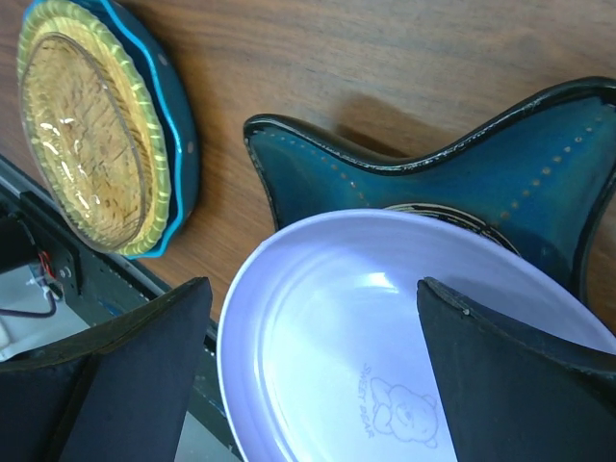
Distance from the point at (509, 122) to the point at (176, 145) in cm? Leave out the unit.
18.5
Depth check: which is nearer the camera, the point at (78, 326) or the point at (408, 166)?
point at (408, 166)
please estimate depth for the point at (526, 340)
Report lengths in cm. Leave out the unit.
8.2
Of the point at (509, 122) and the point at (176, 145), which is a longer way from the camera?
point at (176, 145)
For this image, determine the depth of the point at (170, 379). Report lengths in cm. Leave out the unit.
10.7
